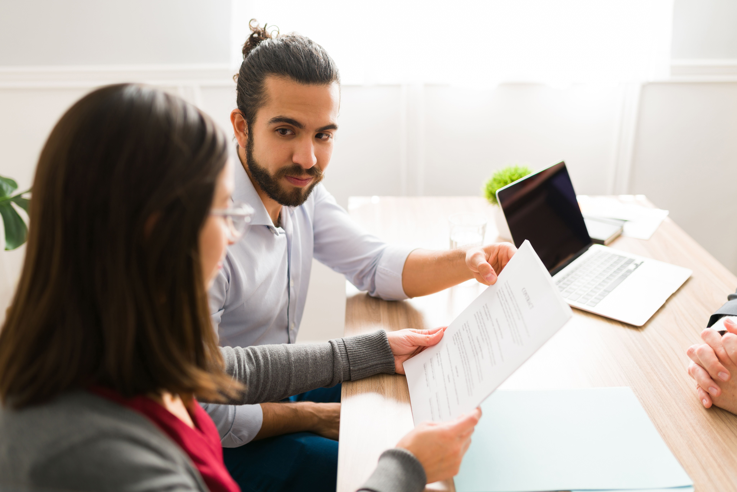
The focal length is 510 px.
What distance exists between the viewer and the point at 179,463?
493 millimetres

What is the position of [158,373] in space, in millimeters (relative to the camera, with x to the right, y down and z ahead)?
(-213, 130, 513)

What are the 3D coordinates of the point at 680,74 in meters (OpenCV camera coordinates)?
(1.21, -0.66, 1.95)

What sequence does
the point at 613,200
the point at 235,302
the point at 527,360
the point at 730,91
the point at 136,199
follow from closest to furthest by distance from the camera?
the point at 136,199, the point at 527,360, the point at 235,302, the point at 613,200, the point at 730,91

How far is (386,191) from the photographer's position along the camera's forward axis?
2186 mm

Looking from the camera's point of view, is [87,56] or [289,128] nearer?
[289,128]

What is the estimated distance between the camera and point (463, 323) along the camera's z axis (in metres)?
0.82

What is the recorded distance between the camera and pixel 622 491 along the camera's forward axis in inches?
24.3

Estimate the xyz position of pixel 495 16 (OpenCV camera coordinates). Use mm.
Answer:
(456, -825, 1824)

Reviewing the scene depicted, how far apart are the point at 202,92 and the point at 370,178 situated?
0.75m

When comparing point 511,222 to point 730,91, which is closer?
point 511,222

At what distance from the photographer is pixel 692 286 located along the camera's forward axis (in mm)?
1112

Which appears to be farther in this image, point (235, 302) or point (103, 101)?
point (235, 302)

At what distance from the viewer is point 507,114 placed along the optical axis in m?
2.03

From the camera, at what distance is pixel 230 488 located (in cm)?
58

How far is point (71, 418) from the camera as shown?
45 centimetres

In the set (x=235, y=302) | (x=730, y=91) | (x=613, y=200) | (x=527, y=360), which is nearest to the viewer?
(x=527, y=360)

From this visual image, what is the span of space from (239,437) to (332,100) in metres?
0.70

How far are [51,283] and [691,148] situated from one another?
232cm

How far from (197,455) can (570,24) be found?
1878 millimetres

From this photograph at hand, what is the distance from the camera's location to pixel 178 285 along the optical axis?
1.68 ft

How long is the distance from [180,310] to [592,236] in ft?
3.74

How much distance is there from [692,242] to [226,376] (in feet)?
4.11
